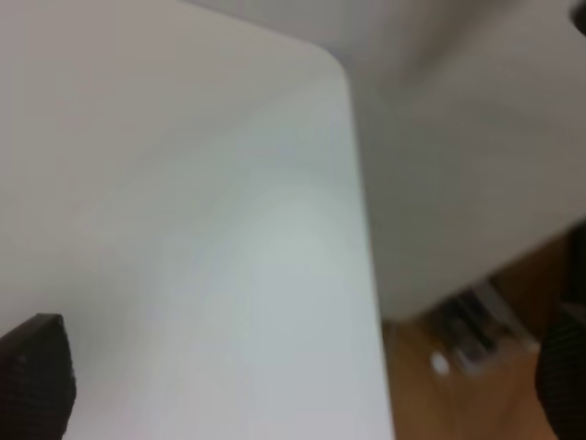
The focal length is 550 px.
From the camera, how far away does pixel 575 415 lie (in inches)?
4.33

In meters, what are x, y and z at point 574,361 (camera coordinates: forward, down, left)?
(0.109, 0.028, -0.055)

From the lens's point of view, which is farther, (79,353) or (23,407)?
(79,353)

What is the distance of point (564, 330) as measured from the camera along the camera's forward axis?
0.113 m

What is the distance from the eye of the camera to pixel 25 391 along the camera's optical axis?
0.098 m

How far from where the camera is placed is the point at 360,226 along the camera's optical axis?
1.104 ft

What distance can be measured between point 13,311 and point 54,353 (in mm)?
146

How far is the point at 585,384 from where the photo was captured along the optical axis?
0.349ft

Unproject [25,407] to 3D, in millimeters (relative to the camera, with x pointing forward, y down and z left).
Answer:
(97, 32, 46)

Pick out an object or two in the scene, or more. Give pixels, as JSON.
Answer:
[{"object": "worktop", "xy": [184, 230]}]

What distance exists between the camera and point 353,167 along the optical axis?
1.181 ft

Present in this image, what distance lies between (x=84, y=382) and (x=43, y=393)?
13.9 centimetres

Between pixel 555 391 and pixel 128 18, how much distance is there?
1.057ft

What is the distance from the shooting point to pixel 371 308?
308 mm

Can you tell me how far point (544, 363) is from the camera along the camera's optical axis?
121 millimetres

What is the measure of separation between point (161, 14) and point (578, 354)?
32.9cm
